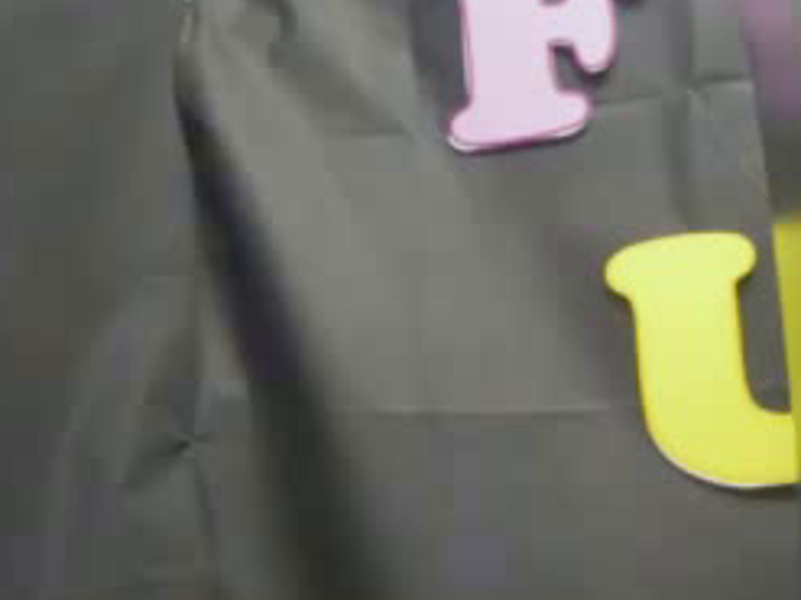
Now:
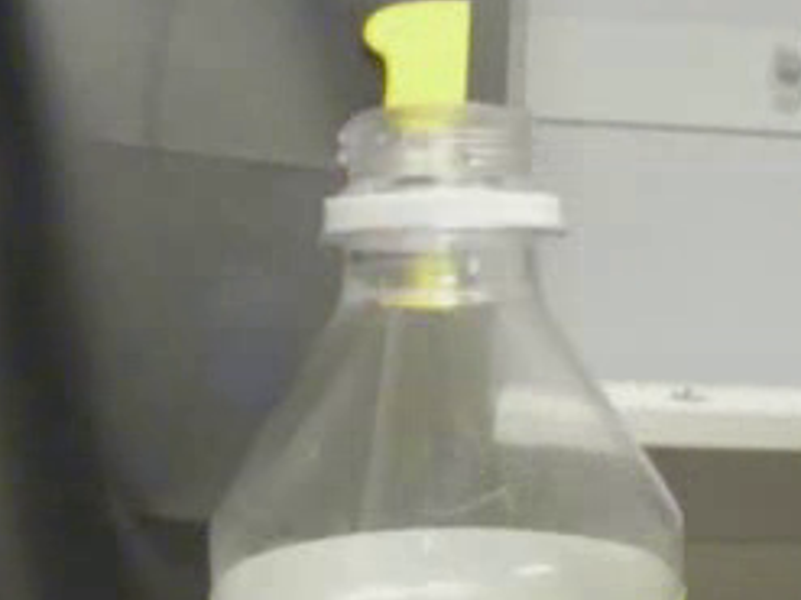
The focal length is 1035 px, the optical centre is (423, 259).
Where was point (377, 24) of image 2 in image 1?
[617, 266]
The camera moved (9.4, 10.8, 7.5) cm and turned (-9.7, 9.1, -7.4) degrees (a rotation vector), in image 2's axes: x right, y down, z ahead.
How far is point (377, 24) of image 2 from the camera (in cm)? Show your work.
Same point in image 1: (617, 266)
Lens distortion: too large to triangulate
Estimated depth ≈ 103.8 cm
